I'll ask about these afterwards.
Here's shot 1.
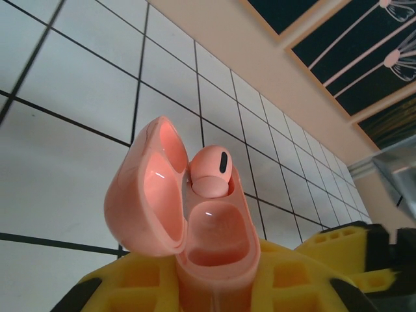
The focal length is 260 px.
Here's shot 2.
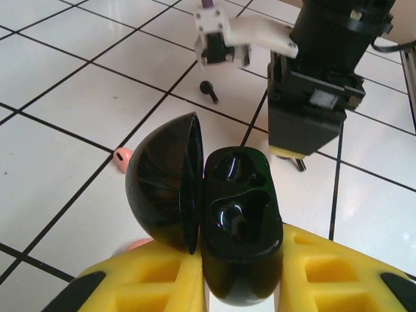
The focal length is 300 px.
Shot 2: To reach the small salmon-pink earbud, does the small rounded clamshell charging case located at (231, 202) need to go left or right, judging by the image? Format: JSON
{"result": "left"}
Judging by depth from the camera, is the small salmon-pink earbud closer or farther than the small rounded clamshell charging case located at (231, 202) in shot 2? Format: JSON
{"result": "farther"}
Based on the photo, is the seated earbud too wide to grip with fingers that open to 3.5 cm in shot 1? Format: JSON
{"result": false}
